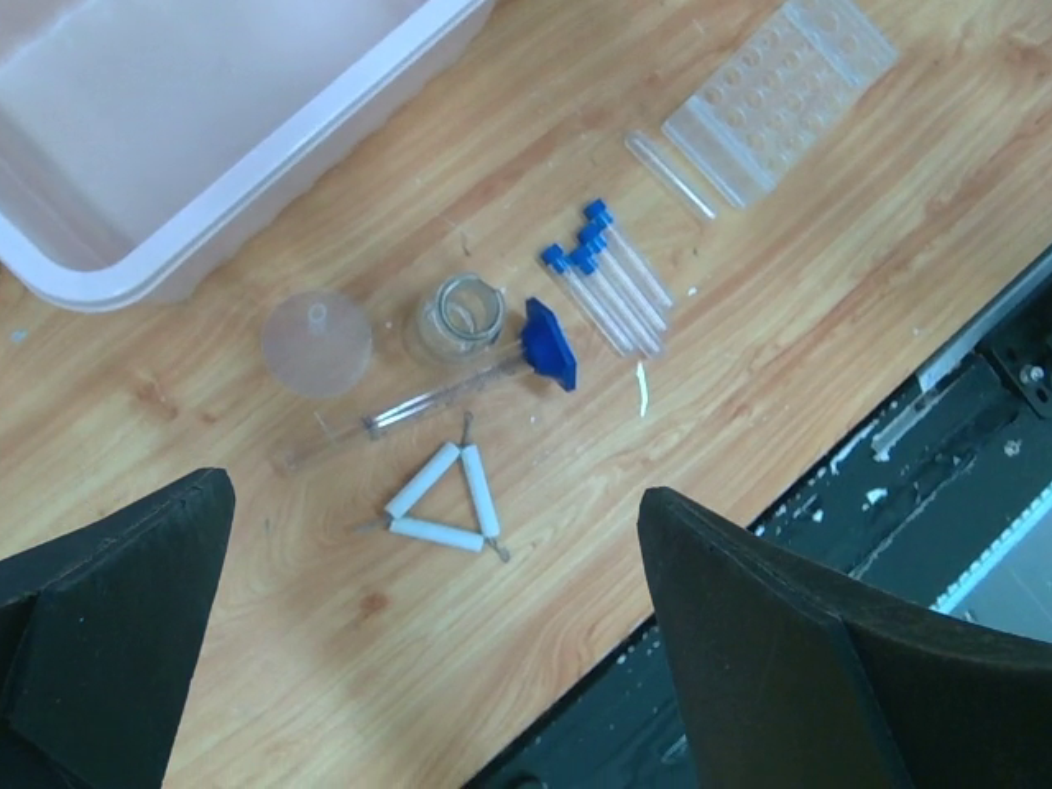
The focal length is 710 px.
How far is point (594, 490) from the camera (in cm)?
43.3
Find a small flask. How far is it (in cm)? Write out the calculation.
Pixel: (459, 318)
Edges: (429, 352), (493, 288)
Size in the image = √((493 - 429)² + (352 - 288)²) = 91 px
Physical size ≈ 4.8 cm
Distance from the camera = focal length × physical size / size in the image = 710 × 4.8 / 91 = 37.5 cm
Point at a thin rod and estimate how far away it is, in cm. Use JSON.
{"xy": [423, 406], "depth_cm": 41.7}
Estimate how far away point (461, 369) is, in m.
0.42
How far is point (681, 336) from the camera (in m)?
0.45
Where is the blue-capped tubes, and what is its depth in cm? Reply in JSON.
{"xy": [604, 280], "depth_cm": 43.9}
